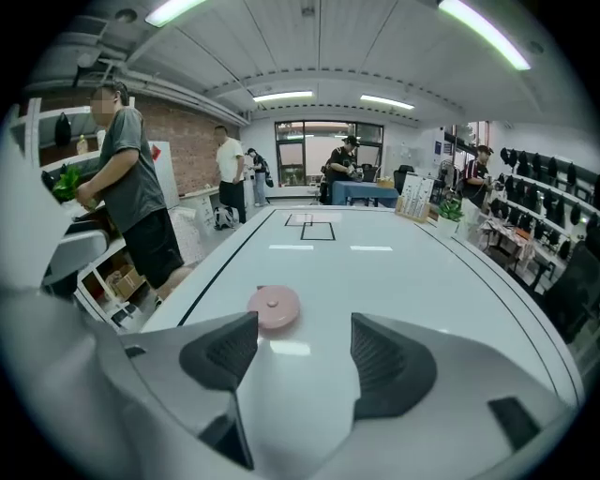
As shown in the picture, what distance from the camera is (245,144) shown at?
12.598 feet

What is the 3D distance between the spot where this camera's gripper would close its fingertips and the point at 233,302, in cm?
8.2

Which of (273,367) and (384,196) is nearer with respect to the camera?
(273,367)

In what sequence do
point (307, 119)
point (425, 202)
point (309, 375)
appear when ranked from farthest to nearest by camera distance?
point (307, 119)
point (425, 202)
point (309, 375)

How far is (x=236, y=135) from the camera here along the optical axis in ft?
11.53

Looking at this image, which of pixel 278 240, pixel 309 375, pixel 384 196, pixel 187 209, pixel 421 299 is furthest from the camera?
pixel 384 196

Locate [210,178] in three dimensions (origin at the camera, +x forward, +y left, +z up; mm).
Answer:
(2754, 2137, 1501)

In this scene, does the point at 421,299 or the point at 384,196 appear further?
the point at 384,196

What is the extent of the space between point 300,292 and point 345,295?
0.170 feet

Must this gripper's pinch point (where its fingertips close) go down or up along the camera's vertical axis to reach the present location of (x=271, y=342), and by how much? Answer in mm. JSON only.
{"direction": "down", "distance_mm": 34}

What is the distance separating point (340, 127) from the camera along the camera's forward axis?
359.7 cm

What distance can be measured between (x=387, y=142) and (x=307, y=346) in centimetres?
548.5

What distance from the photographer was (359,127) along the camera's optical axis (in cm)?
353.8

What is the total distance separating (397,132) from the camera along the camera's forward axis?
334.6 centimetres

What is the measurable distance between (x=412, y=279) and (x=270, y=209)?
43.8 cm

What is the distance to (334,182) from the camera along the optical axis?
7.089 feet

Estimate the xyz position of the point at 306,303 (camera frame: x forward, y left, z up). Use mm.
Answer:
(146, -3, -65)

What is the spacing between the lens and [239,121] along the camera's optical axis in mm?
3040

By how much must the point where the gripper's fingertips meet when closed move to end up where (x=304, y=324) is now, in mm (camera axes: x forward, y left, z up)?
(17, -8, -24)

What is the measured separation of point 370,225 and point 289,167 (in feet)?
15.49

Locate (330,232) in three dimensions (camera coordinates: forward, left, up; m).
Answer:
(0.301, -0.059, 0.025)

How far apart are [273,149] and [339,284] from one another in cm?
494.7

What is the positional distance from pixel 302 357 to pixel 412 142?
19.717 ft

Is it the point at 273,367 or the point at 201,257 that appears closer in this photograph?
the point at 273,367

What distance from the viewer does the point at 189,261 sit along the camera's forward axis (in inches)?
46.45

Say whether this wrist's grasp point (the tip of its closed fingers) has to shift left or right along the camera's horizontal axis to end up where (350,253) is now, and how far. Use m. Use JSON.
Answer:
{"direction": "right", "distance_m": 0.085}

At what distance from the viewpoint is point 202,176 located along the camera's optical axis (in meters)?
2.48
